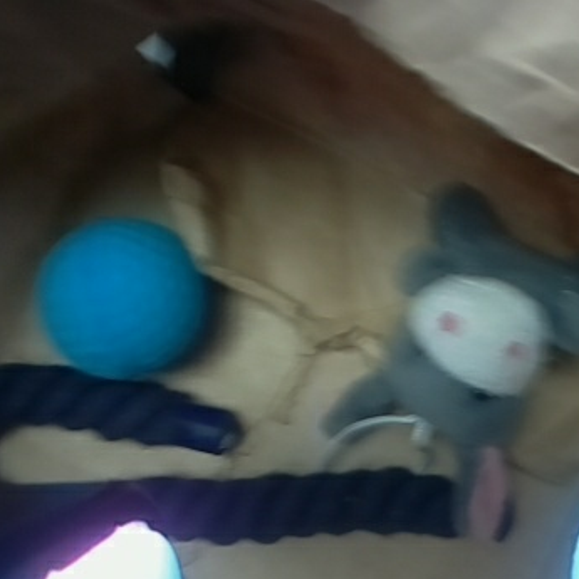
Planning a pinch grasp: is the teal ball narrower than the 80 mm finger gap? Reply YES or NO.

YES

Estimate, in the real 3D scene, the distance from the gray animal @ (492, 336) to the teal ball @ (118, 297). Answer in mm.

88 mm

